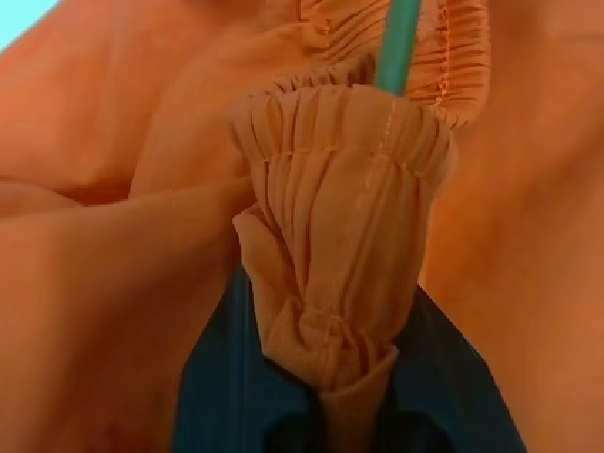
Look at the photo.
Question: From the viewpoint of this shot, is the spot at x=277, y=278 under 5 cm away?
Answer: No.

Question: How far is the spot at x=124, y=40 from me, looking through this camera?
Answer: 11.2 cm.

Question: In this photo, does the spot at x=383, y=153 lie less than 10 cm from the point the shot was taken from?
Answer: Yes.

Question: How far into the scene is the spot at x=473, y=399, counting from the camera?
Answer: 6.5 cm.

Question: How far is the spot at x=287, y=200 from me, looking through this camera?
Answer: 7.0 cm.

